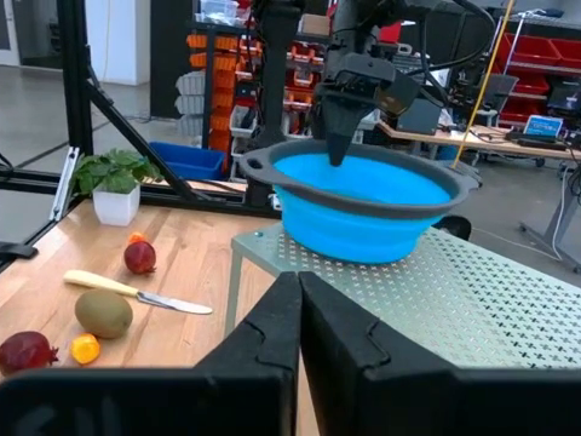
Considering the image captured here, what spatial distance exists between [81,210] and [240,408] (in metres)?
0.803

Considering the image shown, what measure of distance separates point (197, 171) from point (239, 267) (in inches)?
80.51

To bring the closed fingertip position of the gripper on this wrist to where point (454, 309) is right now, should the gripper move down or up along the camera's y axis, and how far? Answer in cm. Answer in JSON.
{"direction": "down", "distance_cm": 5.9}

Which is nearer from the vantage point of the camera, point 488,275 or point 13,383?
point 13,383

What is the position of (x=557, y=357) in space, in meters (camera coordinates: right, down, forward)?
(0.197, 0.104, 0.306)

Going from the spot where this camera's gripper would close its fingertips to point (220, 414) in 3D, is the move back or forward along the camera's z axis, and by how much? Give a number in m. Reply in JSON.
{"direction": "back", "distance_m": 0.074}

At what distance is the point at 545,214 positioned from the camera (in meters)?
3.674

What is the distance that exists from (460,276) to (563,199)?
2877 millimetres

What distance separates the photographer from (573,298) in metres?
0.388

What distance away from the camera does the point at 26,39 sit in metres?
5.069

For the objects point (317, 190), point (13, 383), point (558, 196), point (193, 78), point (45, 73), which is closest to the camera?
point (13, 383)

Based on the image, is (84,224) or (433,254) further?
(84,224)

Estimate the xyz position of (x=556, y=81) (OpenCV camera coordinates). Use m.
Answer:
(3.009, -1.552, 4.709)

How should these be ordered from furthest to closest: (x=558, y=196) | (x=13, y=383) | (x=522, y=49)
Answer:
(x=522, y=49) > (x=558, y=196) > (x=13, y=383)

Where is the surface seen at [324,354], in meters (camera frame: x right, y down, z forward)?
(0.007, 0.026, 0.077)

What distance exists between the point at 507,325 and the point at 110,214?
61.4cm

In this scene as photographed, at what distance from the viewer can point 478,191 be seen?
13.160ft

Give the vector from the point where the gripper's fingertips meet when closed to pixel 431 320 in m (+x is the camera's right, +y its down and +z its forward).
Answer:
(0.111, 0.063, 0.215)

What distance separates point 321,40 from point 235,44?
25.02 inches

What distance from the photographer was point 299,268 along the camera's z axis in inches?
14.46

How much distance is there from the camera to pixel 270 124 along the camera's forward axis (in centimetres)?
74.2

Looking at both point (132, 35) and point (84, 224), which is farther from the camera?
point (132, 35)

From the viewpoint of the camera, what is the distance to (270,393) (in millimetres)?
35

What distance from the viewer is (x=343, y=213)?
0.334 metres

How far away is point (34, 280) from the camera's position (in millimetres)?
521

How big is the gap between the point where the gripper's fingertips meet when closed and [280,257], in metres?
0.270

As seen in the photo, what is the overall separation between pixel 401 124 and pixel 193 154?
4.308 feet
